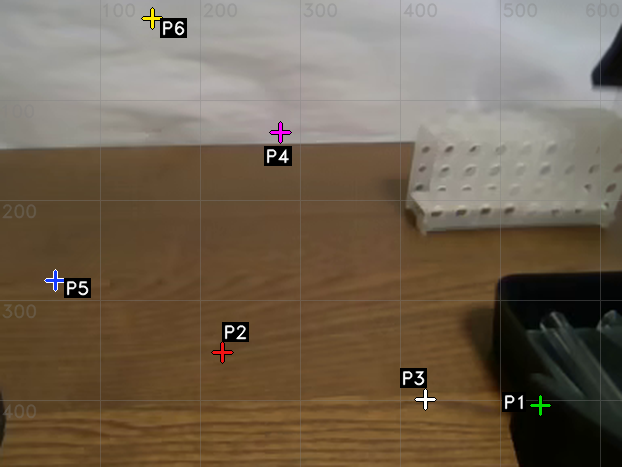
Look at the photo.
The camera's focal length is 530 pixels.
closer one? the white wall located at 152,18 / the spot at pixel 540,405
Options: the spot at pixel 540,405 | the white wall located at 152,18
the spot at pixel 540,405
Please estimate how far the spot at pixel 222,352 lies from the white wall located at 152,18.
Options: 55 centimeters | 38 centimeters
38 centimeters
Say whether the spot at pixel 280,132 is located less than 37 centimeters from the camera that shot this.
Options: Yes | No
No
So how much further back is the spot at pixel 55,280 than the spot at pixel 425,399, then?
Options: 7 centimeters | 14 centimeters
7 centimeters
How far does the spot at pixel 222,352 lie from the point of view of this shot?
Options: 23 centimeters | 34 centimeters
34 centimeters
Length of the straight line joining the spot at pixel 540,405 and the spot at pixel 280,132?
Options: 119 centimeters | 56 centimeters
56 centimeters
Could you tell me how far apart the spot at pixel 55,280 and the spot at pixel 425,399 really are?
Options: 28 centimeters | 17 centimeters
28 centimeters
